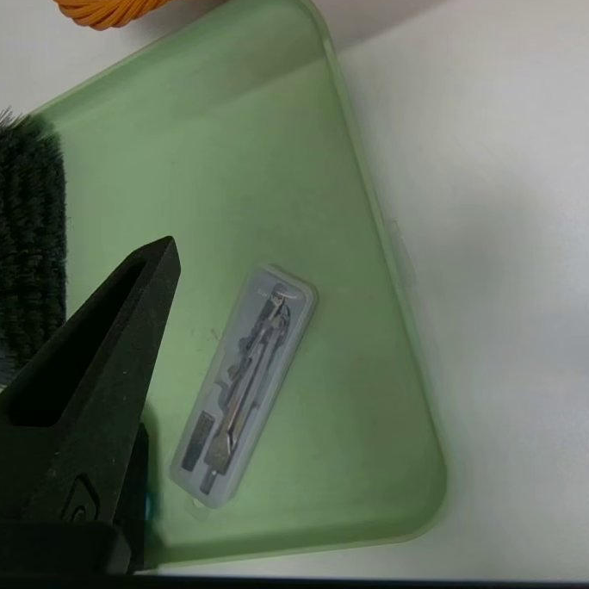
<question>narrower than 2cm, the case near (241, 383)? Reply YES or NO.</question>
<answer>NO.</answer>
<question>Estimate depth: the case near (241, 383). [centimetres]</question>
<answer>27.6cm.</answer>
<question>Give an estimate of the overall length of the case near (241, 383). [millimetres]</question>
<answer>126mm.</answer>
